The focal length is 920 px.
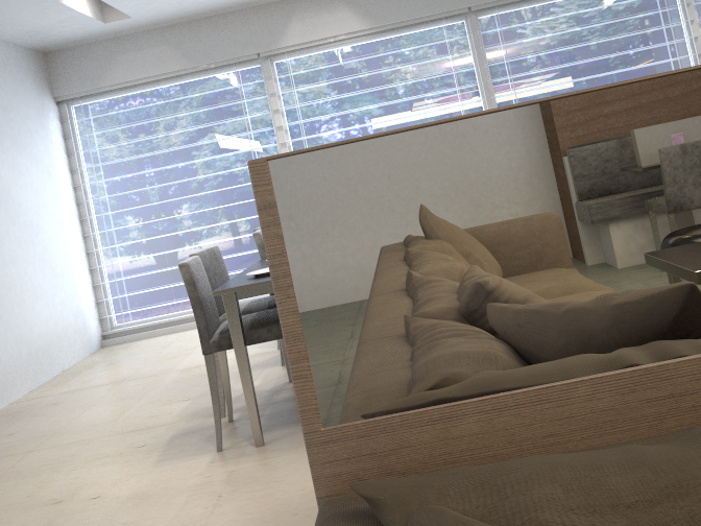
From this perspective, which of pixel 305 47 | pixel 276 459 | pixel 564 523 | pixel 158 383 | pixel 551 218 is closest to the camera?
pixel 564 523

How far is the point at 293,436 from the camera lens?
3787mm

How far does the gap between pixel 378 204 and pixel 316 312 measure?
0.15 m

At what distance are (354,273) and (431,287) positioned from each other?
0.09 m

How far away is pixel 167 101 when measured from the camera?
7.70 meters

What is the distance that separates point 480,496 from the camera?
88 centimetres

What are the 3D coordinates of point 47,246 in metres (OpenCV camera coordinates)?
(-2.28, -0.12, 6.98)

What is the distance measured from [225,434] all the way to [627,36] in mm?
5105

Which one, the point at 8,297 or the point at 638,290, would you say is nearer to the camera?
the point at 638,290

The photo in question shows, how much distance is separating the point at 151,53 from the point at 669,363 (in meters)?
6.98

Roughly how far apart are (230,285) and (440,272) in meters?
2.73

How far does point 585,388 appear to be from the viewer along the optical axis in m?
1.08

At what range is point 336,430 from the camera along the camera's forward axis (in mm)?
1103

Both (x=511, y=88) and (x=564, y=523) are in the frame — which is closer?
(x=564, y=523)

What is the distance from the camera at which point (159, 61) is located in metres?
7.50

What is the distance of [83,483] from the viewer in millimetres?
3761

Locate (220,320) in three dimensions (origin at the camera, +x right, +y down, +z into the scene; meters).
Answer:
(-0.60, 0.26, 4.35)

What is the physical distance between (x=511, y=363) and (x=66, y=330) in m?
6.44

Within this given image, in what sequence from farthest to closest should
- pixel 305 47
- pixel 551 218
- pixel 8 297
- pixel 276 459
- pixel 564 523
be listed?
pixel 305 47
pixel 8 297
pixel 276 459
pixel 551 218
pixel 564 523

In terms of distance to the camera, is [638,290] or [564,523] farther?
[638,290]

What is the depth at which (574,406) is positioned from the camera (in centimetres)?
108

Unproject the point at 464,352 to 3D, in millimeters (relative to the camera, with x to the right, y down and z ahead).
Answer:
(132, 101, 1088)

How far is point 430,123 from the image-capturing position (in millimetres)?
1060
